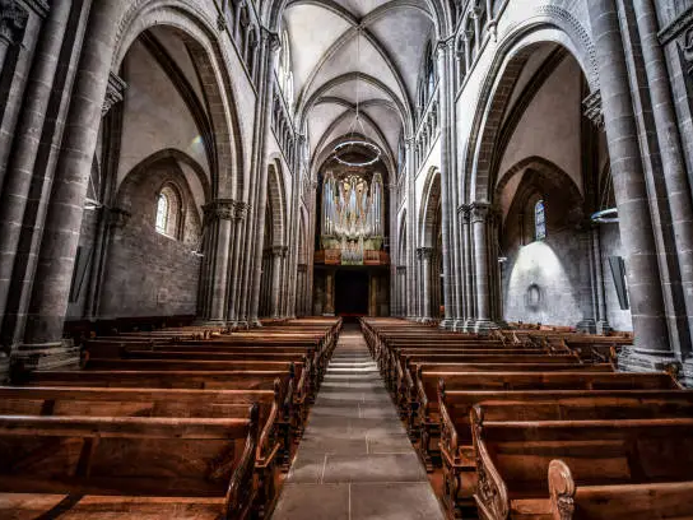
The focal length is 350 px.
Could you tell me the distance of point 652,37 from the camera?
14.0 feet

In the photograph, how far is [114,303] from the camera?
13.8 metres

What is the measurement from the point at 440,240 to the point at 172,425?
23.2m

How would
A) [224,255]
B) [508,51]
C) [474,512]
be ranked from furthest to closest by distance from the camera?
[224,255]
[508,51]
[474,512]

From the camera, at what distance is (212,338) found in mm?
7503

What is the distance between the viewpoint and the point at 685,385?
3.60 metres

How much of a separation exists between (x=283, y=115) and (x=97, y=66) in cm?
1326

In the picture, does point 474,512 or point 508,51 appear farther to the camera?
point 508,51

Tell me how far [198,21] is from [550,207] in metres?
15.7

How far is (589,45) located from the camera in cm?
543

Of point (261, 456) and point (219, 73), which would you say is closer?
point (261, 456)

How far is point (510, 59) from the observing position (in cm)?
875

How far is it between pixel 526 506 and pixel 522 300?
18.6 metres

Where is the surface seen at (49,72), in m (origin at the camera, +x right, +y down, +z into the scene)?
(-3.33, -2.11, 4.06)

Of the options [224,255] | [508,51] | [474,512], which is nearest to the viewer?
[474,512]

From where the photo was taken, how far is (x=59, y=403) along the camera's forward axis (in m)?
2.36

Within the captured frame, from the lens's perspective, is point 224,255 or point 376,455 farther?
point 224,255

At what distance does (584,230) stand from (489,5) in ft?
30.6

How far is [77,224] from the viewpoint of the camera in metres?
4.31

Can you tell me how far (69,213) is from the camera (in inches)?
165

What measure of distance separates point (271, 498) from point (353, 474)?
2.41ft

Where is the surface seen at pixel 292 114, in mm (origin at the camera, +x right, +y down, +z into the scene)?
(-2942, -8015, 19442)

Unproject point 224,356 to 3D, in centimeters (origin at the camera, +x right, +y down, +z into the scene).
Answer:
(-154, 122, 452)
